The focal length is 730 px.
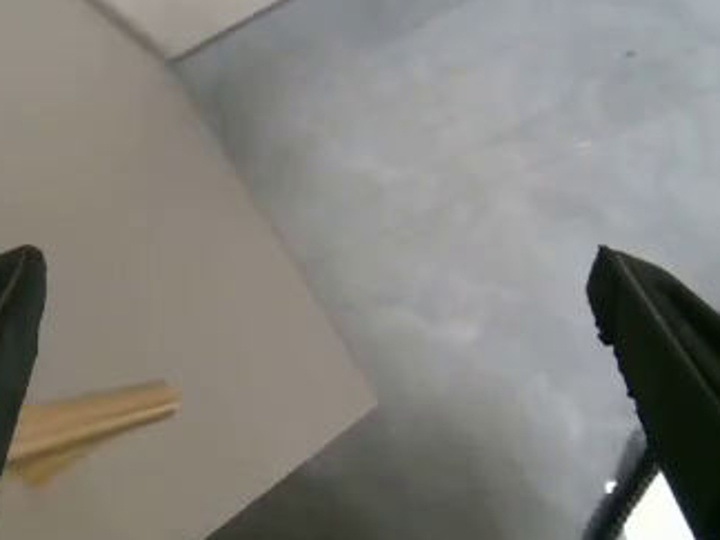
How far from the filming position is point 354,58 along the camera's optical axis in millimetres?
725

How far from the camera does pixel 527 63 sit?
706mm

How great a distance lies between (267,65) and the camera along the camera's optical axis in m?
0.736

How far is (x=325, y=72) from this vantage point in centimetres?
73.0

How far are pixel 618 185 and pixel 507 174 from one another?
3.76 inches

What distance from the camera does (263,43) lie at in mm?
730

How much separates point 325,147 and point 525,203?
198 millimetres

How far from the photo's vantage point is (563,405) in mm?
687

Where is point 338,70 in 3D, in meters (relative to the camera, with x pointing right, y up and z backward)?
(-0.023, 0.198, -0.728)

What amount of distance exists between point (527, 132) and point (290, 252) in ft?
0.833

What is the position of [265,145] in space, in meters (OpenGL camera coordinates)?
(-0.098, 0.128, -0.741)

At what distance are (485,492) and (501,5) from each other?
0.461 m

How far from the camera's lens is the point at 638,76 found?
68.8cm

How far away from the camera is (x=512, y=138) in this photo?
70.2cm

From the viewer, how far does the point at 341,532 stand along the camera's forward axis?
734 millimetres

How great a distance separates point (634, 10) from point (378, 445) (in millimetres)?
465

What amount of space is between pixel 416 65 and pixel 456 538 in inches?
18.19

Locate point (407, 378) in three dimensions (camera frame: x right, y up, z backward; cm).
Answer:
(4.4, -10.5, -71.1)
